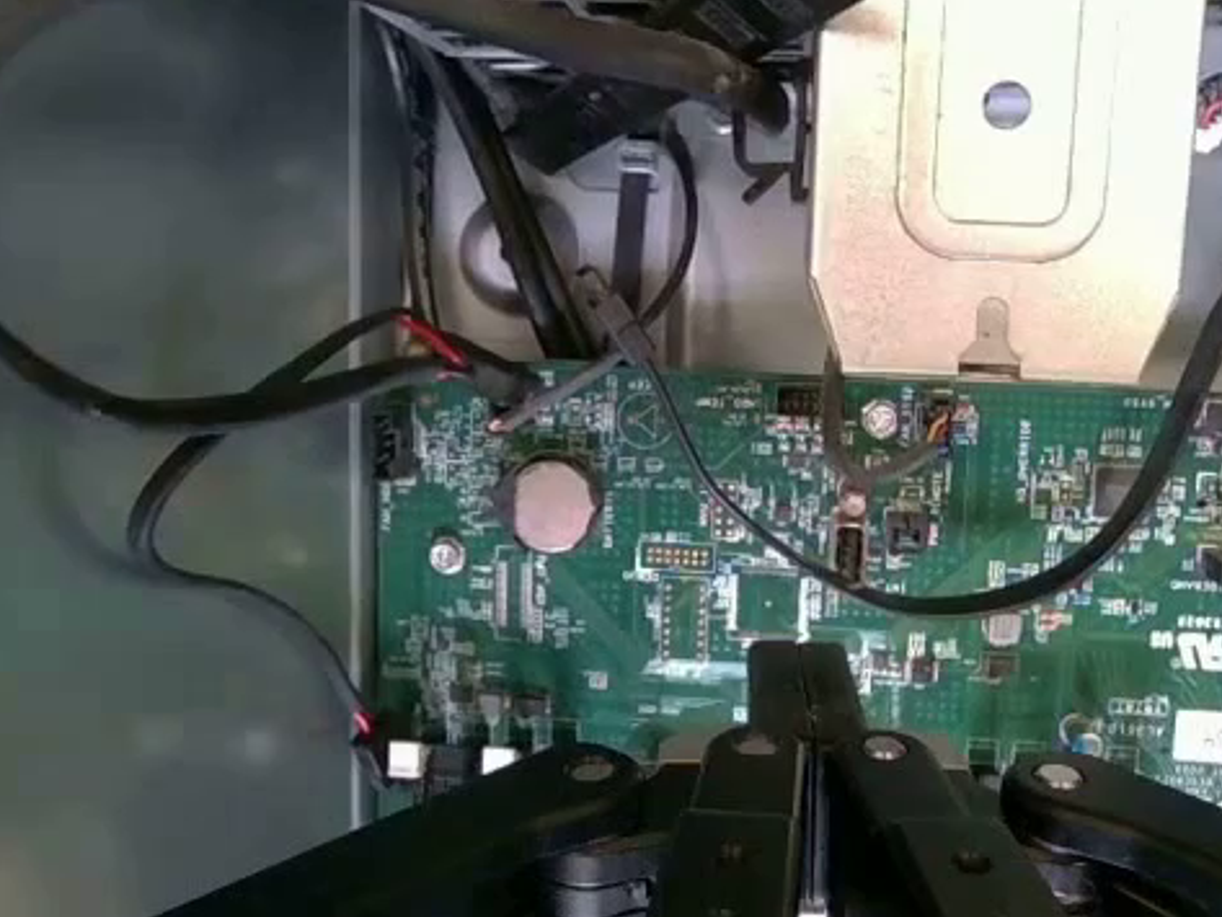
Q: In a depth visualization where nearer surfaces are drawn brighter, which would appear darker, the silver metal bracket or the coin cell battery located at x=551, y=502?
A: the coin cell battery
Q: If the coin cell battery located at x=551, y=502 were pushed straight away from the silver metal bracket, which way would it move from the camera's view, left or right?
A: left
Q: Does reaching the coin cell battery located at x=551, y=502 with the camera take a longer move than reaching the silver metal bracket?
A: yes
Q: Taking image rows numbered from the top, is the row of the silver metal bracket minus the row of the coin cell battery located at x=551, y=502 positive or negative?
A: negative
Q: If you scanned the image starting at its left edge, which would you reach last, the silver metal bracket or the coin cell battery located at x=551, y=502?
A: the silver metal bracket
Q: Sorting by position in the frame with the highest in the image listed first, which of the coin cell battery located at x=551, y=502 or the silver metal bracket comes first?
A: the silver metal bracket
